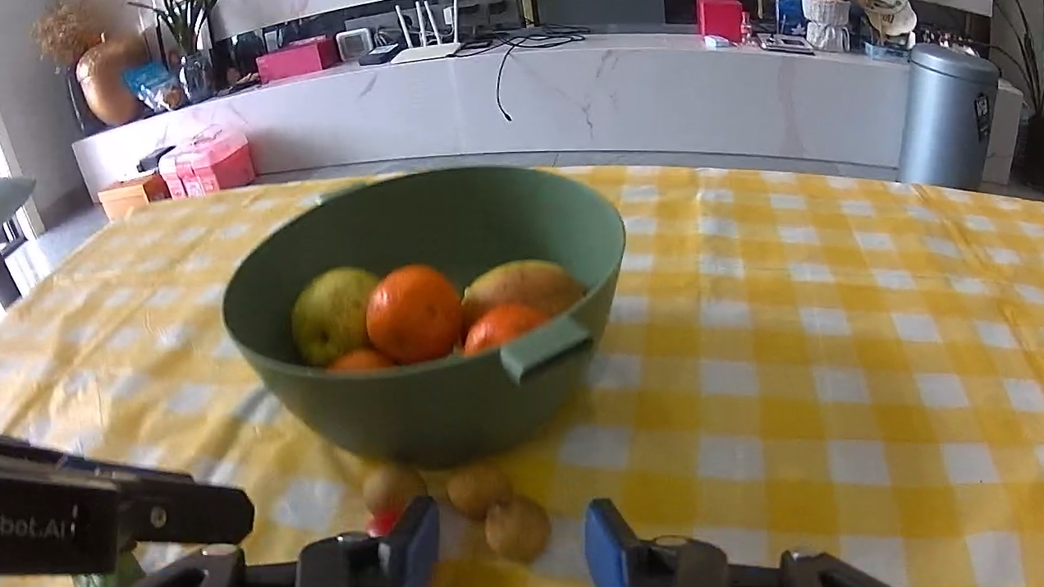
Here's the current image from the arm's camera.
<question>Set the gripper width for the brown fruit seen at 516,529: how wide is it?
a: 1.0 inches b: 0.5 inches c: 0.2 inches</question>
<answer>a</answer>
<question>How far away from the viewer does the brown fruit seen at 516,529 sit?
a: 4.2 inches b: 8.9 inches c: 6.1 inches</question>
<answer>b</answer>
